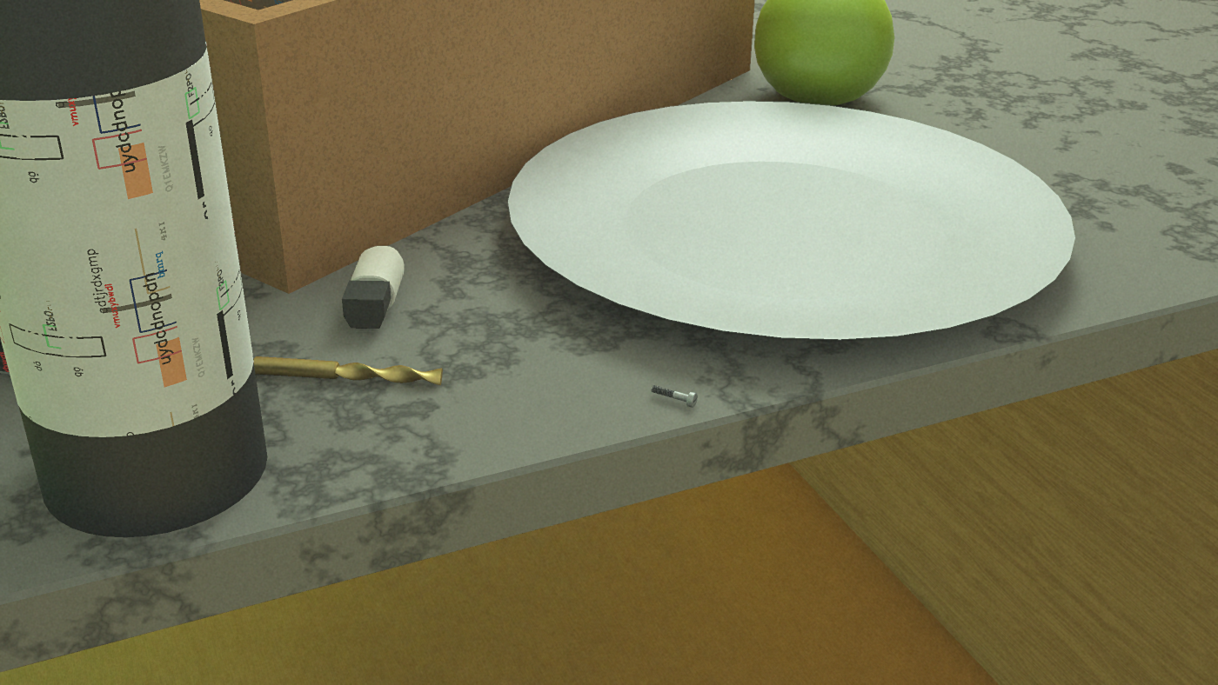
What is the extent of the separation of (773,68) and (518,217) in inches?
8.95

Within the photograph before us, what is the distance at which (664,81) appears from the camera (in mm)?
760

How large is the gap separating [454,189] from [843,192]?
19.5 centimetres

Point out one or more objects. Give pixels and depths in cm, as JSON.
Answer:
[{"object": "bolt", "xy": [677, 395], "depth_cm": 50.0}, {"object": "plate", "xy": [791, 220], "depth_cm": 63.5}]

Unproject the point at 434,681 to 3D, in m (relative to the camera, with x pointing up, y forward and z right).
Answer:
(-0.380, 1.471, -0.195)

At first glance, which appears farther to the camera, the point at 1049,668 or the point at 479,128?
the point at 1049,668

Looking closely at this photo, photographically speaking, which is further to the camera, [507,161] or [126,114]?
[507,161]

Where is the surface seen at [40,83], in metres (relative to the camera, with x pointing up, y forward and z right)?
(0.070, 0.351, -0.152)

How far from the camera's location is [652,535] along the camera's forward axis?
1.70 metres

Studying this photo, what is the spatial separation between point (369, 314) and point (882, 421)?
214 millimetres

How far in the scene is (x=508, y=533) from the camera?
18.73 inches

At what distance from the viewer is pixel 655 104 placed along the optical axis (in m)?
0.76

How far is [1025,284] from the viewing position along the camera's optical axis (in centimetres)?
55.5

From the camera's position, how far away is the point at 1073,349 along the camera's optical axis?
0.56 m

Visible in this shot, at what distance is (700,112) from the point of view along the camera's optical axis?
0.73m

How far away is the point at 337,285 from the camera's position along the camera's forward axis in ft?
1.91

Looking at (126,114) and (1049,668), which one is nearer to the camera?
(126,114)

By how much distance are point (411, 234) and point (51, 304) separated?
254 millimetres
